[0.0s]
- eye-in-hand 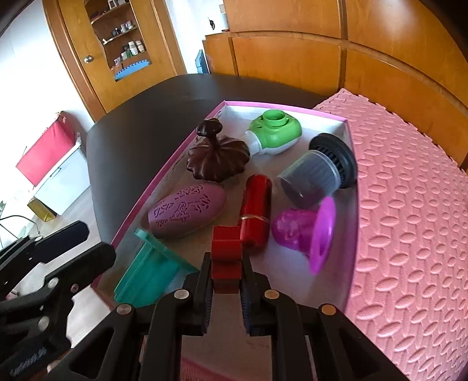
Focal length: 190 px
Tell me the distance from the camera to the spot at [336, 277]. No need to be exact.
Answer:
12cm
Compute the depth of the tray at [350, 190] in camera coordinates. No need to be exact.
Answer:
15cm
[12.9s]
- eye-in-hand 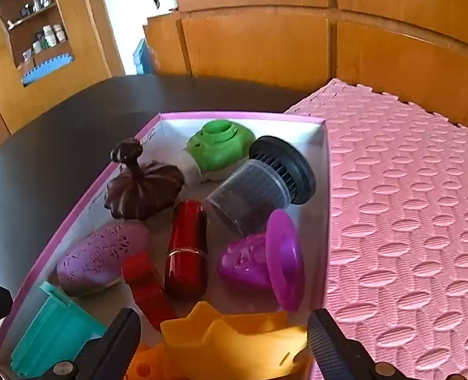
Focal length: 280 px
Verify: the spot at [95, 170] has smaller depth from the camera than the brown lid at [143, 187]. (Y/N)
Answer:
N
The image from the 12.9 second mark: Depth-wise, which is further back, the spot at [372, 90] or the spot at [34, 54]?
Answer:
the spot at [34, 54]
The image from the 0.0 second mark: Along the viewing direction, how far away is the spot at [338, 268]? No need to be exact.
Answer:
13cm
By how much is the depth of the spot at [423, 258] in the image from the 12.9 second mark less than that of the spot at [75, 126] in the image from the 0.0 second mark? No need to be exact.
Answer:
97cm
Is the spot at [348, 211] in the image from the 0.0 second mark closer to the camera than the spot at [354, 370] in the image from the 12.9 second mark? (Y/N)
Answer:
N
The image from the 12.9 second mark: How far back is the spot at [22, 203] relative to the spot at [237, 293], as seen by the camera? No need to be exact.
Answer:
19cm
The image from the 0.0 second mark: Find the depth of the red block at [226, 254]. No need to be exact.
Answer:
10cm
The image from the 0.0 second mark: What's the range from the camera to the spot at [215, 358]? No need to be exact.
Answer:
10cm
